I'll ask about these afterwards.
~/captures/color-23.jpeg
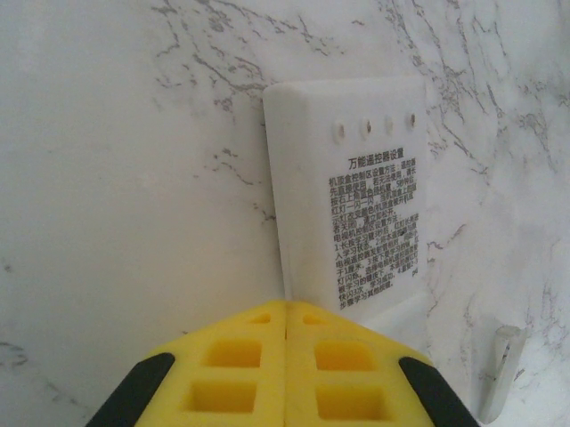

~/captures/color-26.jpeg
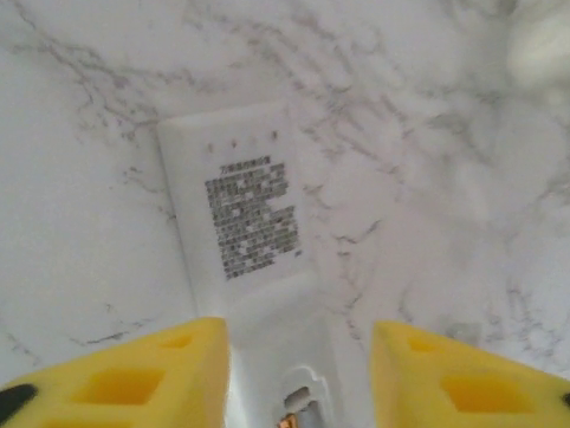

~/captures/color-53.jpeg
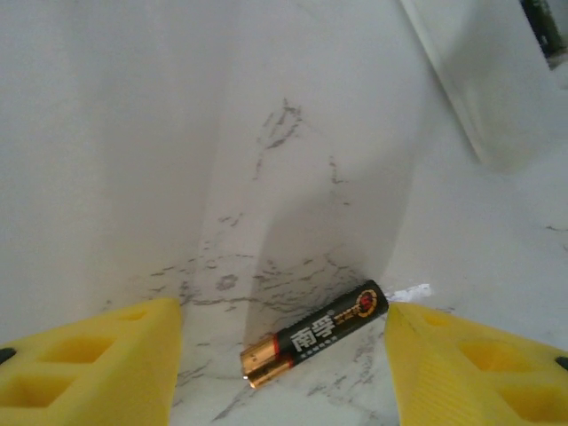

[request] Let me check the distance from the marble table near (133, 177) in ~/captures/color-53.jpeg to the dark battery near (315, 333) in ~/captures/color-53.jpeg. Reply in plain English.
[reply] Close to 0.062m.
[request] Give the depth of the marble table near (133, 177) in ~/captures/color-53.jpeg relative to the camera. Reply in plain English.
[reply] About 0.085m from the camera.
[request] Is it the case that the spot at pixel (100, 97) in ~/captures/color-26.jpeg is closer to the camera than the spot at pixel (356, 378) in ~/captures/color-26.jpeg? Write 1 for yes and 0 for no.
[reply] 1
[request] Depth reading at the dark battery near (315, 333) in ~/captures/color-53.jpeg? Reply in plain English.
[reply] 0.094m, roughly.
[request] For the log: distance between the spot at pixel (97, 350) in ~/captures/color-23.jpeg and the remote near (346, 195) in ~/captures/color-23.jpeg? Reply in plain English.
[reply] roughly 0.066m
